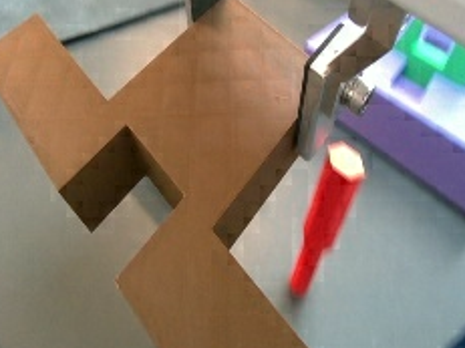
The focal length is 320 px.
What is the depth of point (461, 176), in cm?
31.1
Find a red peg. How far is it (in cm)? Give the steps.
Location: (325, 218)
Opposite edges: (306, 215), (341, 225)
Size in pixels = √((341 − 306)² + (225 − 215)²) = 36 px
Actual size ≈ 2.2 cm
Depth = focal length × actual size ÷ size in pixels = 320 × 2.2 ÷ 36 = 19.6 cm
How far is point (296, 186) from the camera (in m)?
0.31
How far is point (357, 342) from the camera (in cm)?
22.8
